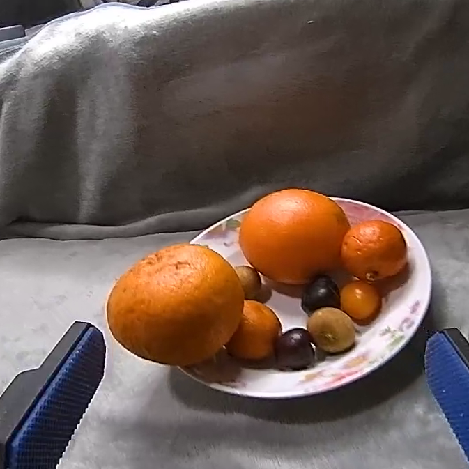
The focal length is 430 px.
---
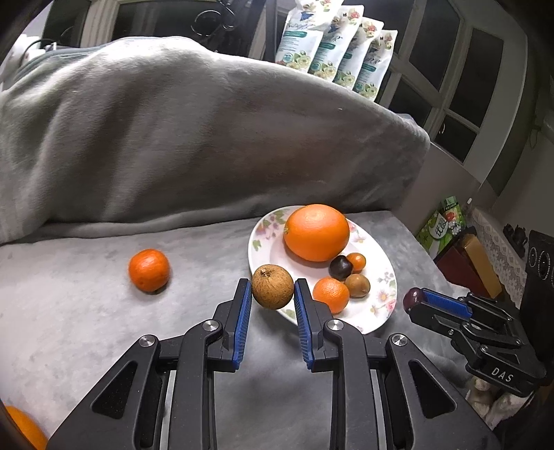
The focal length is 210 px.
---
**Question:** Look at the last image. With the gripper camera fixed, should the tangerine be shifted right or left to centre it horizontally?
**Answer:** right

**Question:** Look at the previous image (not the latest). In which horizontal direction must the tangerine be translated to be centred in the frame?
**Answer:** left

